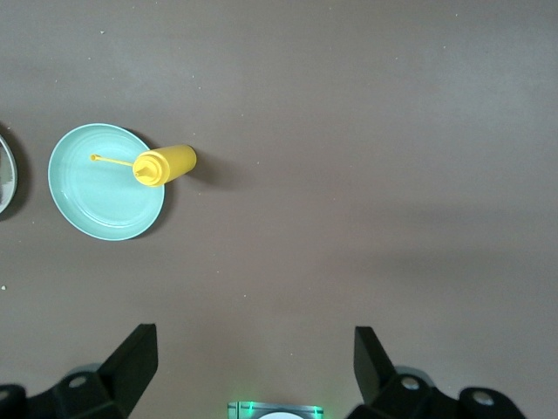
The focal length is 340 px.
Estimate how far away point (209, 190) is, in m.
0.576
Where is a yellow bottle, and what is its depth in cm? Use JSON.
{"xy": [164, 164], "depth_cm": 43.0}
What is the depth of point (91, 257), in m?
0.619
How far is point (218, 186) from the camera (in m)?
0.572
